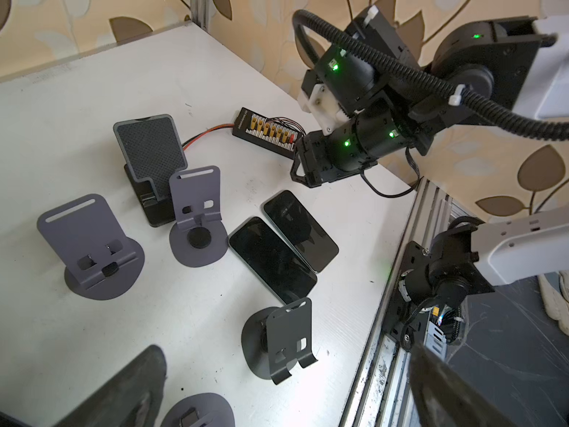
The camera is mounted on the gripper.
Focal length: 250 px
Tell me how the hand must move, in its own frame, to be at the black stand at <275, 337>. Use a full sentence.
The fingertips will meet the black stand at <275, 337> after a gripper-frame move of 0.5 inches to the left, 5.5 inches down and 4.7 inches forward.
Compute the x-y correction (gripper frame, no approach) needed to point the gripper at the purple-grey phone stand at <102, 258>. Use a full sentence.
The alignment correction needed for the purple-grey phone stand at <102, 258> in the gripper's own frame is 8.1 inches to the left and 2.8 inches down.
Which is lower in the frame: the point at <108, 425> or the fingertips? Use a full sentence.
The point at <108, 425> is lower in the frame.
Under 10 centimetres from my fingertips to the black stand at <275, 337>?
no
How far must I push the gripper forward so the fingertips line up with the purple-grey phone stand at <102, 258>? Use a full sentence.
The along-axis distance from the fingertips to the purple-grey phone stand at <102, 258> works out to 6.3 inches.
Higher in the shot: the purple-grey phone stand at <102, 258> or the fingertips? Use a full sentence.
The purple-grey phone stand at <102, 258> is higher in the shot.
